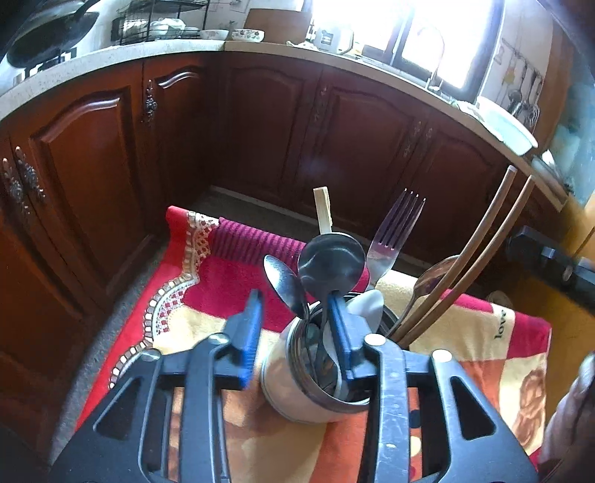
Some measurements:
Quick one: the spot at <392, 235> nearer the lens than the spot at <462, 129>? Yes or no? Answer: yes
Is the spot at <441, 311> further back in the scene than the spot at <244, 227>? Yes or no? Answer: no
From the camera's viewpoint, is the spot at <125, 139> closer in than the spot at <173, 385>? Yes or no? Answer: no
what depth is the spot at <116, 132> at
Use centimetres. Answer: about 40.7 cm
